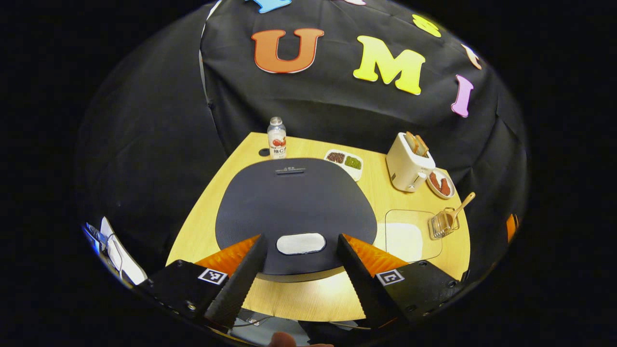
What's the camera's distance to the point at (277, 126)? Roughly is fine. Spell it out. four hundred forty-seven millimetres
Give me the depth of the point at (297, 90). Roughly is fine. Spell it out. five hundred eighty-four millimetres
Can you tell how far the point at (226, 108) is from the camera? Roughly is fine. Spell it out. six hundred fifty-seven millimetres
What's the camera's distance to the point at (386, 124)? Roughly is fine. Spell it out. six hundred thirty-two millimetres
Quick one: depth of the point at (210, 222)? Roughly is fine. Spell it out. three hundred fifty-nine millimetres
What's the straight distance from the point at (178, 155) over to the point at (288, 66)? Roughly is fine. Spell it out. seven hundred six millimetres
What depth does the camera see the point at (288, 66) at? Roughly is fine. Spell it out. four hundred ninety-five millimetres
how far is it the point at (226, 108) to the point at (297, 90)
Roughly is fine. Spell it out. three hundred eighty-nine millimetres
